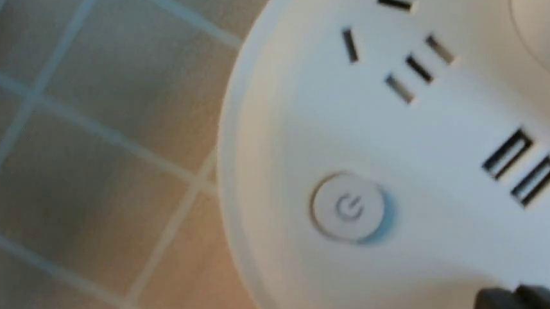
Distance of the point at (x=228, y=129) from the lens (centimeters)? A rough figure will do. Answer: 13 cm.
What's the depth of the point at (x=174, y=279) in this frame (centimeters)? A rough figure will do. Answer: It's roughly 15 cm from the lens.
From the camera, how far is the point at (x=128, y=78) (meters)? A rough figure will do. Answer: Around 0.15 m.
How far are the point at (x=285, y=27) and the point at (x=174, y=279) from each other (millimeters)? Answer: About 71 mm apart.
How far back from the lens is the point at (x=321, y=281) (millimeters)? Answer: Close to 121 mm.
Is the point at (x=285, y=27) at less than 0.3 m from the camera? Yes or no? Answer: yes
